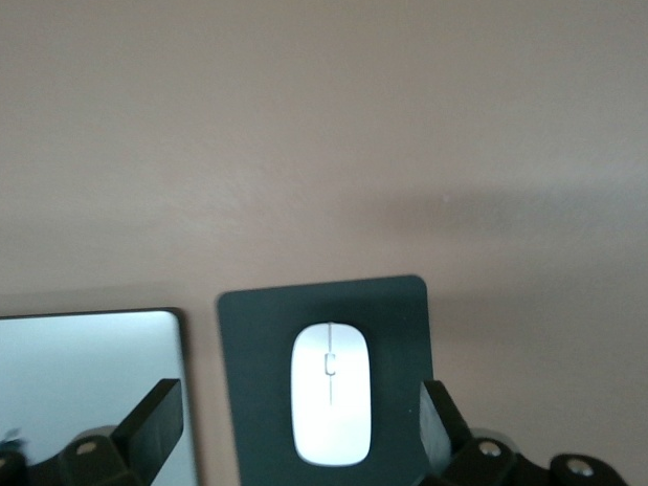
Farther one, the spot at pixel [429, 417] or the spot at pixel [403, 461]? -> spot at pixel [403, 461]
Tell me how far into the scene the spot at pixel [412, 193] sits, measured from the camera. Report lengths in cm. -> 30.2
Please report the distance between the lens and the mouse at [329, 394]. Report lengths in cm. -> 30.1
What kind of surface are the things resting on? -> They are on a plain, smooth, beige-brown surface.
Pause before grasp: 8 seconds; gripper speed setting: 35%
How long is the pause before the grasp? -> 8 seconds
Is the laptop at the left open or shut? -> Shut
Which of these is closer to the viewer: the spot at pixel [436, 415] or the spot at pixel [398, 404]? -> spot at pixel [436, 415]
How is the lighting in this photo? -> Dim and soft, with faint shadows
